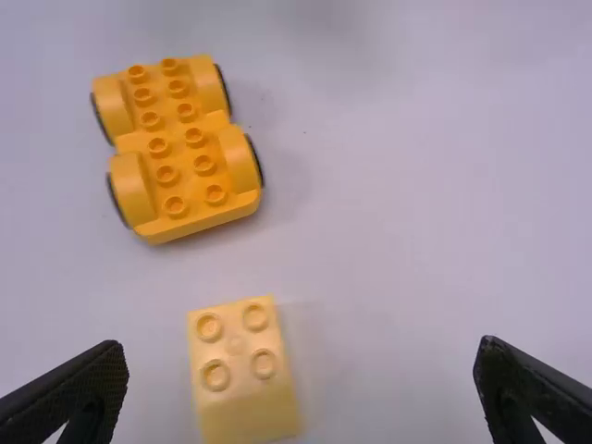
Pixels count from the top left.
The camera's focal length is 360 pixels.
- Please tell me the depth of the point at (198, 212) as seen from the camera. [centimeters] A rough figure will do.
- Approx. 15 centimeters.
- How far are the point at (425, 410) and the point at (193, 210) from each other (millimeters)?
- Approx. 121 millimeters.
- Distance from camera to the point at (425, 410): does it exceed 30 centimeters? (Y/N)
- N.
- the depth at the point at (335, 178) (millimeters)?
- Approx. 185 millimeters.
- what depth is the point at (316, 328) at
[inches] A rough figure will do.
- Approx. 6 inches.
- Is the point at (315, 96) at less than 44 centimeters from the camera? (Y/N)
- Y.
